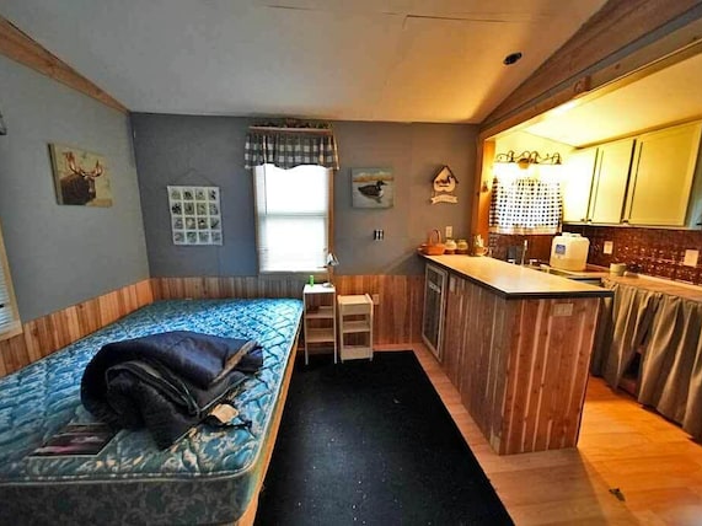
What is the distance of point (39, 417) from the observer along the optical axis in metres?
1.28

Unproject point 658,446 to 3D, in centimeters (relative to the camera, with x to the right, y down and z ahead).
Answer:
(197, 118, 183)

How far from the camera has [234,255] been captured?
3048mm

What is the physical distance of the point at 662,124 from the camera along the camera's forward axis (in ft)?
7.48

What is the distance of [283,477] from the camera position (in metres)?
1.64

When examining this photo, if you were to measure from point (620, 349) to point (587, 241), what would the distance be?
3.50 ft

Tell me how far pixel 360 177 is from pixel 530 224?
1.90 meters

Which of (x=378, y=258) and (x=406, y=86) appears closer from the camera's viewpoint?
(x=406, y=86)

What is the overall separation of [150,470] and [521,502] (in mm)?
1735

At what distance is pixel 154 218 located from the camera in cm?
290

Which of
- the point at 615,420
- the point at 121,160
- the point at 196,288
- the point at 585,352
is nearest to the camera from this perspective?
the point at 585,352

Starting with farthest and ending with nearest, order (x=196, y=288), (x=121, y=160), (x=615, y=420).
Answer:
(x=196, y=288) → (x=121, y=160) → (x=615, y=420)

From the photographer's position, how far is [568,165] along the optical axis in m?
3.13

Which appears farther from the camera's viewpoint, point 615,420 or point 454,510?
point 615,420

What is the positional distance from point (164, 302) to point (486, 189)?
3.51 meters

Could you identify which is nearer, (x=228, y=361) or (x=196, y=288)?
(x=228, y=361)

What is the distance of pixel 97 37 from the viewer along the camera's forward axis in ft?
6.02

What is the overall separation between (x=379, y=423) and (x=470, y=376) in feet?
2.48

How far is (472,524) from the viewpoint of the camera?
1.38m

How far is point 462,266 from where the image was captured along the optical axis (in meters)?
2.48

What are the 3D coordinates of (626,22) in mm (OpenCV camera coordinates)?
(1454, -1268, 1508)

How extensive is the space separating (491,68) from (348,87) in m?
1.10

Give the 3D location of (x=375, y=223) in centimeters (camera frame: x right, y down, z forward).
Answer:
(27, -43, 312)
